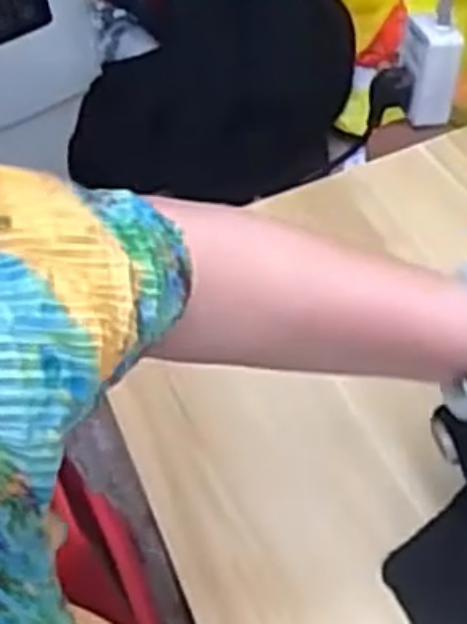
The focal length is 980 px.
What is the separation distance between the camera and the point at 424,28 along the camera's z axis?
804 mm

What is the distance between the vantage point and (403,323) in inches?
17.15

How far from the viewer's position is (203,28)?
43.36 inches

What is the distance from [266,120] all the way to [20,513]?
0.841 m

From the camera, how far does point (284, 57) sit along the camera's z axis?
106.4cm

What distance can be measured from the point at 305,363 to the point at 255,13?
71.5cm

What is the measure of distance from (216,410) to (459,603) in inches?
8.21

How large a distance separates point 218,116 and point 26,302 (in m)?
0.839

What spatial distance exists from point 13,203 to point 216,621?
1.025 feet

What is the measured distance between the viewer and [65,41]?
4.639 feet

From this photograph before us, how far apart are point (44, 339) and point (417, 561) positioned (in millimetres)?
318

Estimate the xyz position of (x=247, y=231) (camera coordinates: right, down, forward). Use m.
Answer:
(0.006, -0.036, 0.439)

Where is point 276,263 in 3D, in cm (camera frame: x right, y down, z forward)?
(1.9, -2.2, 43.6)

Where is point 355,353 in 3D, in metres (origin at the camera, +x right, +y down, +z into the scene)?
(0.056, 0.019, 0.451)

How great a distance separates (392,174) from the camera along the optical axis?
769 mm

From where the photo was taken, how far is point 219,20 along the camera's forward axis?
1097 millimetres

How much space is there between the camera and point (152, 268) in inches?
13.75

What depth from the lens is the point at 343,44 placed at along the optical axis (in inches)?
41.34
